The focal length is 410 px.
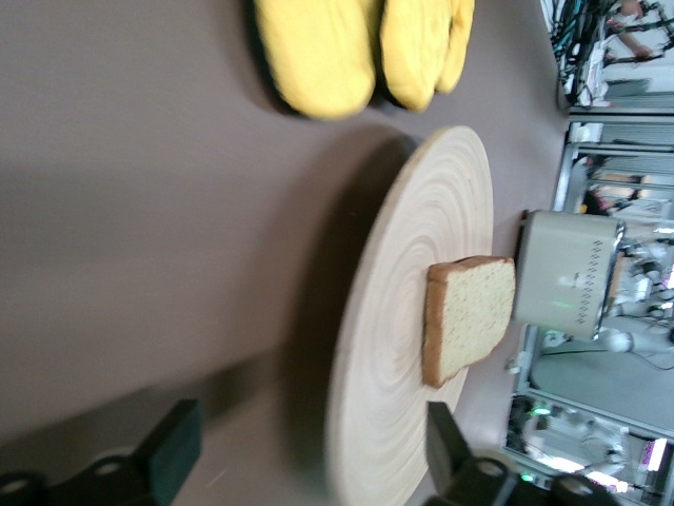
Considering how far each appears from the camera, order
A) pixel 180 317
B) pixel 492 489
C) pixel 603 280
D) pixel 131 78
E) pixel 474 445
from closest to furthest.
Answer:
pixel 492 489 < pixel 131 78 < pixel 180 317 < pixel 603 280 < pixel 474 445

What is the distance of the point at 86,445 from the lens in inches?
5.46

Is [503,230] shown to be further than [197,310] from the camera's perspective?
Yes

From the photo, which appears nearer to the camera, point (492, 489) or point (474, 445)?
point (492, 489)

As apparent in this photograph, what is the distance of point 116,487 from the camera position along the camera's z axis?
3.82 inches

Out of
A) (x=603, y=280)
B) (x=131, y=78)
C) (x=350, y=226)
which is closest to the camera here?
(x=131, y=78)

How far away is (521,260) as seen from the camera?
883 mm

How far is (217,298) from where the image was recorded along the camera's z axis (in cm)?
17.8

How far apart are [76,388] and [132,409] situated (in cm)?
2.5

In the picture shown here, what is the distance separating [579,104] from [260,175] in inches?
56.61

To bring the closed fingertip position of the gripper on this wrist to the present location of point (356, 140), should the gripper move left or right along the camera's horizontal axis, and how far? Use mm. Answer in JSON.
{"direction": "right", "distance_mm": 20}

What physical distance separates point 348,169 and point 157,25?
13.3 cm

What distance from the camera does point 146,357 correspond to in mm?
153

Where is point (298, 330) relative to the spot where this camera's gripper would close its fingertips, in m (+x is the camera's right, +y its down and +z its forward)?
(-0.013, -0.021, 0.069)

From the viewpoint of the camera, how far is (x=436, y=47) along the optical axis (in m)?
0.24

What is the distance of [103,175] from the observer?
128 millimetres

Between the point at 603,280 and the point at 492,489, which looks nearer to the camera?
the point at 492,489

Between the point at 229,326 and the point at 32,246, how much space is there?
88 mm

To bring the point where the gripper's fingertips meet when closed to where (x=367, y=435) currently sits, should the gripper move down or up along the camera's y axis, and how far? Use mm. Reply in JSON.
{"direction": "down", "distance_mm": 51}

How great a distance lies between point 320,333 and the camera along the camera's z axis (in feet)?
0.83

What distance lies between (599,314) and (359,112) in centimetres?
79.7

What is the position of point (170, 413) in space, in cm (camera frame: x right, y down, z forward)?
(-5.7, 5.3, 13.7)

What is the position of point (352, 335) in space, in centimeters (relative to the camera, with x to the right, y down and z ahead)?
(0.6, 3.7, 19.5)

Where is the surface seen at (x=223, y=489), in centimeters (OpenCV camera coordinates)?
(-5.9, 11.7, 20.5)

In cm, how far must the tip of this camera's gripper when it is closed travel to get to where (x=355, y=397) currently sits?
6.1

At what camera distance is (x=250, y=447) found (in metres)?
0.22

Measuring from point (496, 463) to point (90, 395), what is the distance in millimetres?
130
